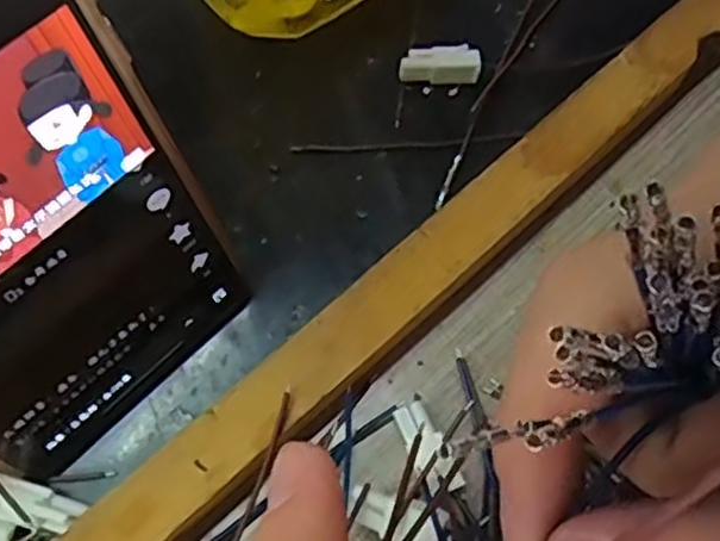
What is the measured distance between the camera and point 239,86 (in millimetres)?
261

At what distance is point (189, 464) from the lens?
0.640ft

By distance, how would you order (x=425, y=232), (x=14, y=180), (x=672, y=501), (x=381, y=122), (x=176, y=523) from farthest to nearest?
(x=381, y=122) → (x=425, y=232) → (x=176, y=523) → (x=14, y=180) → (x=672, y=501)

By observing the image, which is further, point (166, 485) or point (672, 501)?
point (166, 485)

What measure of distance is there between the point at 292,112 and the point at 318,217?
0.039 meters

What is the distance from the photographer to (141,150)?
170mm

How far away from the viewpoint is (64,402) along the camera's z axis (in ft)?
0.655

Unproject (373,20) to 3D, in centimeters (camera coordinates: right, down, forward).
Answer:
(0.5, -8.5, 27.0)

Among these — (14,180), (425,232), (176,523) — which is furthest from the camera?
(425,232)

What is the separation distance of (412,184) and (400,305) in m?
0.054

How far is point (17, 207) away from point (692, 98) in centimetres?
21.0

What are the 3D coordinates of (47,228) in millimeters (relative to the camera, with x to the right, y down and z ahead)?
(-64, -9, 163)

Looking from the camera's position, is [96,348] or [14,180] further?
[96,348]

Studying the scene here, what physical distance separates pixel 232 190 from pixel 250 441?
0.281 ft

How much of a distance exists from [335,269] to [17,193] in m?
0.103

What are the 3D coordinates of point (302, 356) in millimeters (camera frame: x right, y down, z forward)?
(-15, 22, 205)

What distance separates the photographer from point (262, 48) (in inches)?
10.47

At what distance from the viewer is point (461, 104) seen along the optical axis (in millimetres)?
259

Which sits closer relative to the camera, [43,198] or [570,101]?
[43,198]

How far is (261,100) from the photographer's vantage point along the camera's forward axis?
0.259 meters

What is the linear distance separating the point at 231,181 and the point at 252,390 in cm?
7.6

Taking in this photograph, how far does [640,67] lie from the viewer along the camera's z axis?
23.9 centimetres

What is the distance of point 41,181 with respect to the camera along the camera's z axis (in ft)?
0.513
